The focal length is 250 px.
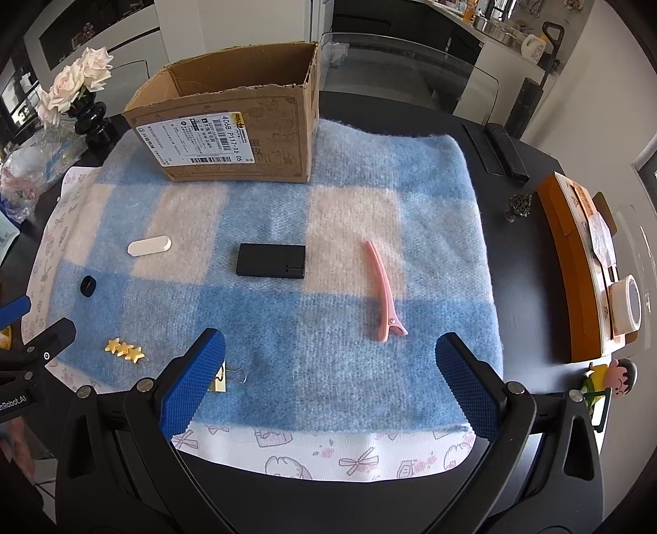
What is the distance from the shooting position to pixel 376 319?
222 millimetres

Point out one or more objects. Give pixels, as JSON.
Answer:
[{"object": "tape roll", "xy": [626, 304]}, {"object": "orange box", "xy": [575, 271]}, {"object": "black card case", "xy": [271, 266]}, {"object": "gold binder clip", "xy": [220, 377]}, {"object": "open cardboard box", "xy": [238, 123]}, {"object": "gold three-star clip", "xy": [124, 350]}]

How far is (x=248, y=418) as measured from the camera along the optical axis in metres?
0.171
